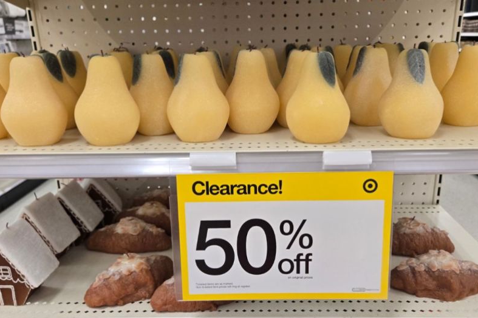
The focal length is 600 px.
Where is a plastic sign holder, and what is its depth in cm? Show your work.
Location: (282, 235)
Opposite edges: (173, 237), (390, 233)
Size in the image = sqrt((390 - 173)**2 + (237 - 233)**2) = 217 px
Actual size ~ 28.0 cm
Distance = focal length * actual size / size in the image = 600 * 28.0 / 217 = 77.4 cm
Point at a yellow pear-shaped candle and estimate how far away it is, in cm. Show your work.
Location: (106, 105)
Opposite edges: (101, 56), (110, 145)
Size in the image = sqrt((110 - 101)**2 + (145 - 56)**2) = 89 px
Actual size ~ 11.4 cm
Distance = focal length * actual size / size in the image = 600 * 11.4 / 89 = 76.9 cm
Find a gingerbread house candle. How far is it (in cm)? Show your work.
Location: (51, 223)
Opposite edges: (34, 201), (68, 246)
Size in the image = sqrt((68 - 34)**2 + (246 - 201)**2) = 56 px
Actual size ~ 9.0 cm
Distance = focal length * actual size / size in the image = 600 * 9.0 / 56 = 96.4 cm
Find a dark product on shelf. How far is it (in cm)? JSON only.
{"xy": [439, 277], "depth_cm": 85.2}
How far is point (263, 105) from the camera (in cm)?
78.5
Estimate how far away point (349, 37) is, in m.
1.003
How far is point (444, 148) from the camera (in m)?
0.720
